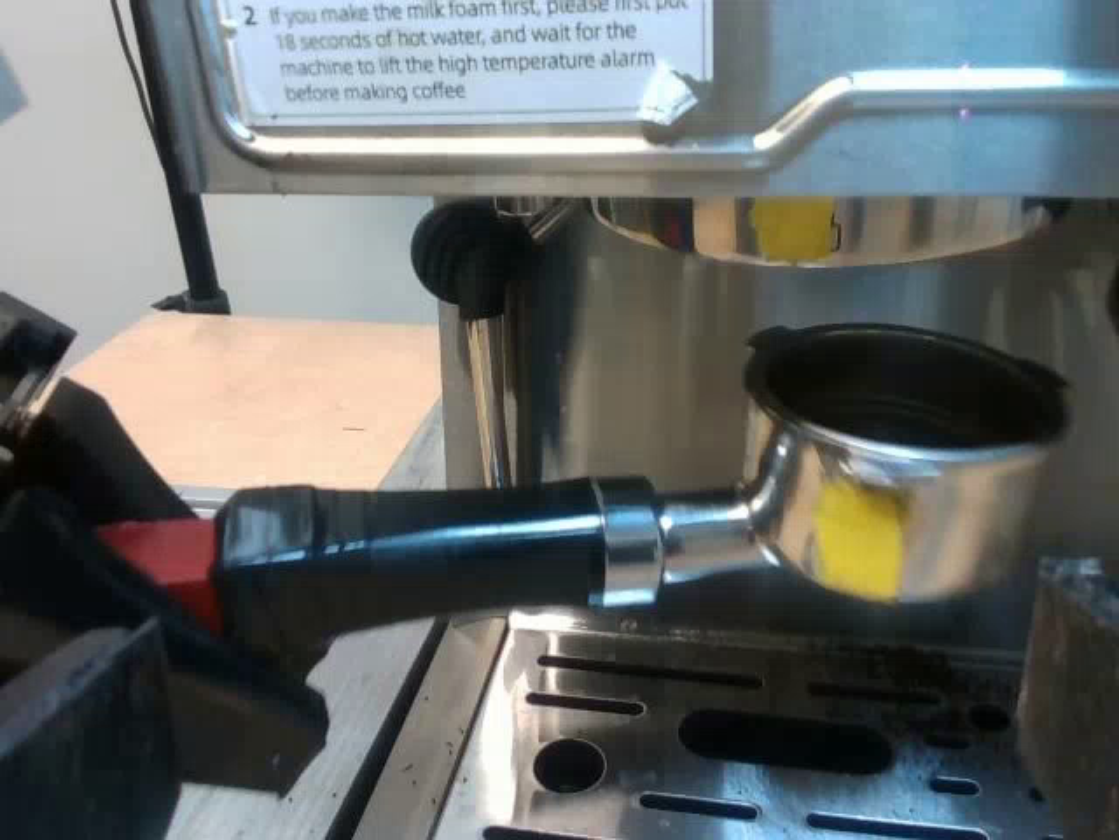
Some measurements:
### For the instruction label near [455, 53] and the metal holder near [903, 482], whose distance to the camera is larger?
The metal holder.

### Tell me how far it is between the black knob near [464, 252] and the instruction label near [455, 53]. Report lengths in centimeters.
12.6 cm.

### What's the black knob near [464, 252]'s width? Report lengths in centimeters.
2.8 cm.

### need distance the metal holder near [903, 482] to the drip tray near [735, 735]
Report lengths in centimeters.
13.0 cm.

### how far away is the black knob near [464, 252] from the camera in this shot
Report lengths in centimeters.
27.5 cm.

